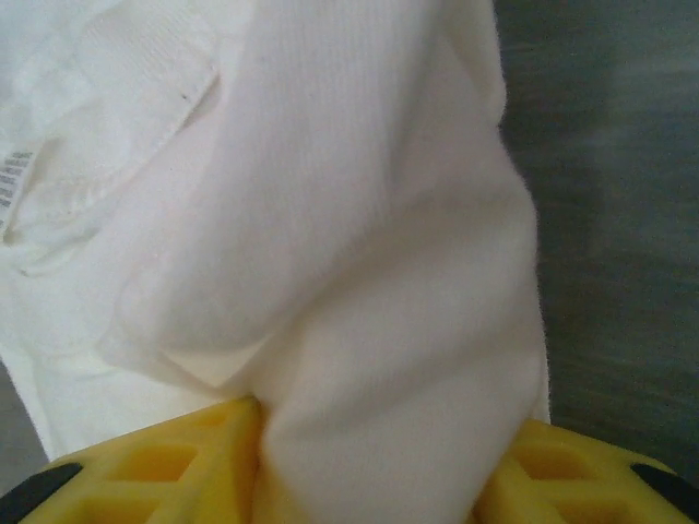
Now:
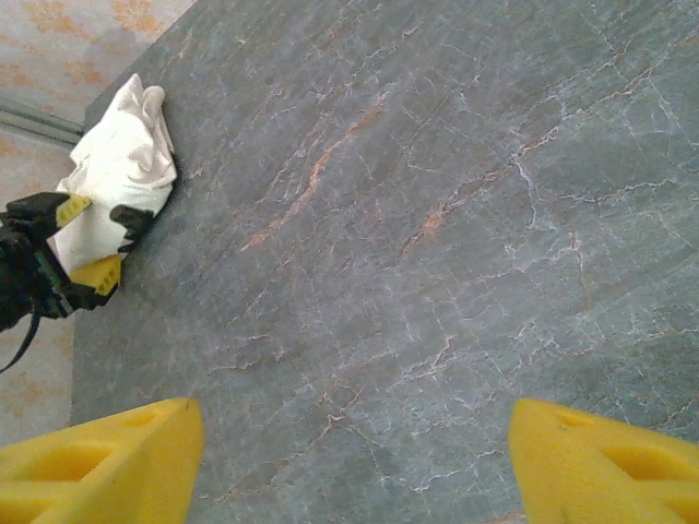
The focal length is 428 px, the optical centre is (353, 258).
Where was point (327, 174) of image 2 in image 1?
out of view
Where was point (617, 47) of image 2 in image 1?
out of view
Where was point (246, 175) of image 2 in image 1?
out of view
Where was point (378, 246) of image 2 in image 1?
out of view
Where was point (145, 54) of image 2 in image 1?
out of view
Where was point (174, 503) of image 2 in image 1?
on the gripper
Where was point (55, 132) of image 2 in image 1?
out of view
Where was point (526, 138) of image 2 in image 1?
out of view
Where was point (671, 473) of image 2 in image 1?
on the gripper
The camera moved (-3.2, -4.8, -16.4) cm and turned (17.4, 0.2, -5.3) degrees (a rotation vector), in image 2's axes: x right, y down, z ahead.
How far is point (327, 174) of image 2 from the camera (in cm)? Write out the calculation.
Same point in image 1: out of view, so can't triangulate
Estimated depth ≈ 32.9 cm
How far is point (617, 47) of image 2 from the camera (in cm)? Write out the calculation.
Same point in image 1: out of view, so can't triangulate
Estimated depth ≈ 21.8 cm
